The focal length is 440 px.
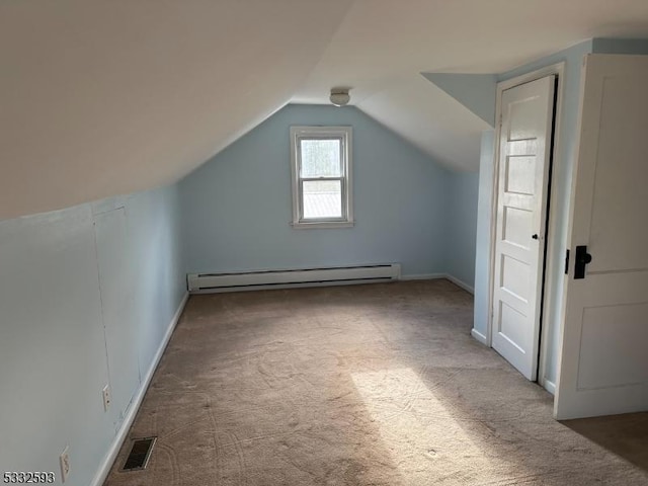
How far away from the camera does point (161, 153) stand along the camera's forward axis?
2119 mm

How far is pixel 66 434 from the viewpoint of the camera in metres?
1.70

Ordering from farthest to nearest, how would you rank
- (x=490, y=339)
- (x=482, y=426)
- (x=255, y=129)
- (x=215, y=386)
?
(x=255, y=129)
(x=490, y=339)
(x=215, y=386)
(x=482, y=426)

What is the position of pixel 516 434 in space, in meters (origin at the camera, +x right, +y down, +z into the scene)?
(1.02, 1.01, 2.33)

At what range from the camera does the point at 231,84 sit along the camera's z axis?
171cm

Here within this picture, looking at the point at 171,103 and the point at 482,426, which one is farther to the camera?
the point at 482,426

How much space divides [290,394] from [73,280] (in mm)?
1493

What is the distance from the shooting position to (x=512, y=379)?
2.93 meters

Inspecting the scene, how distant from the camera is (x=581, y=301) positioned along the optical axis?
2309 millimetres

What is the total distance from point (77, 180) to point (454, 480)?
6.47ft

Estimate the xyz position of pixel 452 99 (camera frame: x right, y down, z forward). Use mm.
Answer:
(926, -1036, 3184)

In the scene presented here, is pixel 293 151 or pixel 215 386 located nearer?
pixel 215 386

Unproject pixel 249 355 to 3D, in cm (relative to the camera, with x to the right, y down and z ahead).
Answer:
(-57, 86, 337)

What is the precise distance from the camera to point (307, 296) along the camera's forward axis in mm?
4902

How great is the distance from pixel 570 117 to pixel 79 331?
8.88 ft

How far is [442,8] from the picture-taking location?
1787 mm

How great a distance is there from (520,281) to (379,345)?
3.88 feet

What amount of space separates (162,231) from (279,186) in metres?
1.68

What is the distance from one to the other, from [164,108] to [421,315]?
336cm

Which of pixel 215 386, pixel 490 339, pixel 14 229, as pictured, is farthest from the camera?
pixel 490 339

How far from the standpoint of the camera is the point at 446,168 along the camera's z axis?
206 inches

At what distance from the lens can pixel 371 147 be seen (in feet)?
16.9

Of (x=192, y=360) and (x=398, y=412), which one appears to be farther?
(x=192, y=360)
